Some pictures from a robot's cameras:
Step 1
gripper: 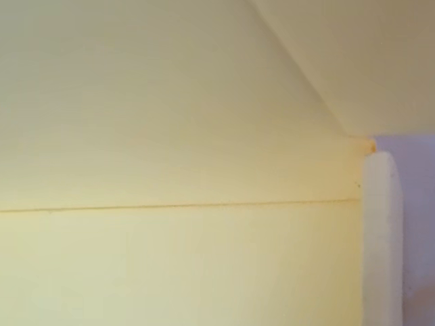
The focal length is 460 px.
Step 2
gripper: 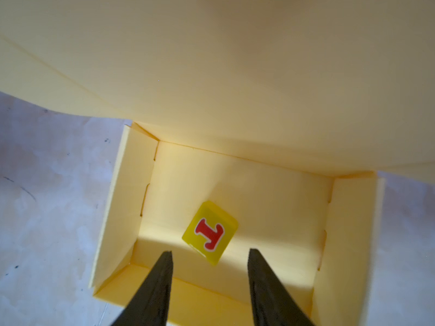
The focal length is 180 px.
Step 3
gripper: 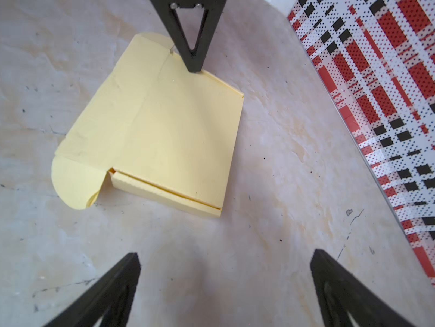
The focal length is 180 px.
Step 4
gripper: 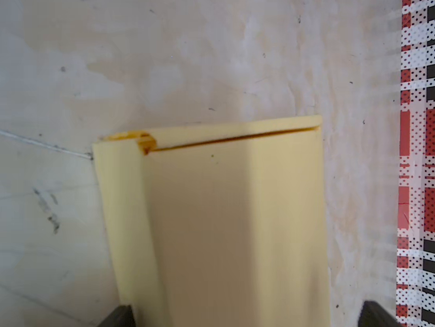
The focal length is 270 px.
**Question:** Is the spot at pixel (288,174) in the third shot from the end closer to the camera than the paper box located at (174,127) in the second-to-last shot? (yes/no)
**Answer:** yes

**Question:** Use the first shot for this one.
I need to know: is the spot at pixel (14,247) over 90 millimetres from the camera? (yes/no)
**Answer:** yes

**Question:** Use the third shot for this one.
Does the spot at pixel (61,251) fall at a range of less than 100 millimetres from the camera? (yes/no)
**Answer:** no

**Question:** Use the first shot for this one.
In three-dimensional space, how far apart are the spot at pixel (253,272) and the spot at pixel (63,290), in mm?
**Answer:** 62 millimetres

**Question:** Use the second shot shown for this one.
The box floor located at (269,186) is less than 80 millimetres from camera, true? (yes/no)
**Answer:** no

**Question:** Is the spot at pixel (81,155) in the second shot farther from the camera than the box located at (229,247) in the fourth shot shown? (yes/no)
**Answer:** yes

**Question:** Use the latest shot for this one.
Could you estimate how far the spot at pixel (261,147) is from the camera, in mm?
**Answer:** 109 millimetres

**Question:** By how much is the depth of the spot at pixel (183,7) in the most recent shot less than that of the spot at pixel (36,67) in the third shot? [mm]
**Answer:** 51 millimetres

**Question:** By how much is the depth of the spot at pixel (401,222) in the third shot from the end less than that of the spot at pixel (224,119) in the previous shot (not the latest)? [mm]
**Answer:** 83 millimetres

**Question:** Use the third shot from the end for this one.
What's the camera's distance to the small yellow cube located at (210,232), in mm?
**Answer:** 126 millimetres

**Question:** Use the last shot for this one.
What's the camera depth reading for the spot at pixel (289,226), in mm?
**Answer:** 123 millimetres

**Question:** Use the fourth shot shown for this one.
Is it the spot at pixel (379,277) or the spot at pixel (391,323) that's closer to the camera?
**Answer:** the spot at pixel (391,323)

